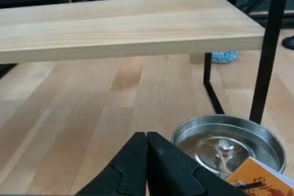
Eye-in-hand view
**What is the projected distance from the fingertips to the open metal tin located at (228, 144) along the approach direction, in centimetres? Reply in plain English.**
Moving straight along its axis, the tool tip reaches the level of the open metal tin located at (228, 144) after 8.1cm.

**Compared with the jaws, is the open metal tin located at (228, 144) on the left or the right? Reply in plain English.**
To grasp the open metal tin located at (228, 144), the jaws have to slide right.

